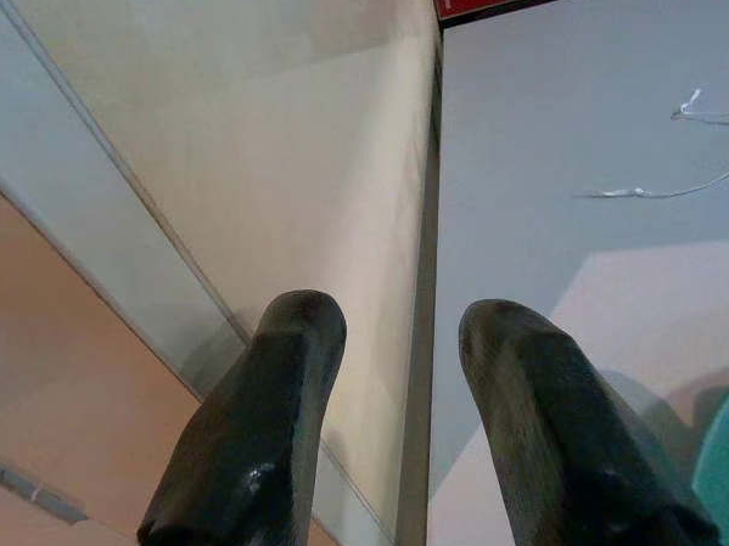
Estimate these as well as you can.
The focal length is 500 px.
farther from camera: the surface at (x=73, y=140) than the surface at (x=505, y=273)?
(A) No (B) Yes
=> A
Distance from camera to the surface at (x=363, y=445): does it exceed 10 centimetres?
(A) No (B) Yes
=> B
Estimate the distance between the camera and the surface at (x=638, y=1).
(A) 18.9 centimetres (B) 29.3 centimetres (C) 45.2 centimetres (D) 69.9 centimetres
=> C
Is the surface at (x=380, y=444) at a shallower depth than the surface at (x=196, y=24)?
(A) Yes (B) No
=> B
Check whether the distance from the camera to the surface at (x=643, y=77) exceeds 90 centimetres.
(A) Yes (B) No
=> B
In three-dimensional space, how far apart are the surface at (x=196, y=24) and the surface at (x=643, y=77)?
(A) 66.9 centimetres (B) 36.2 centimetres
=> B
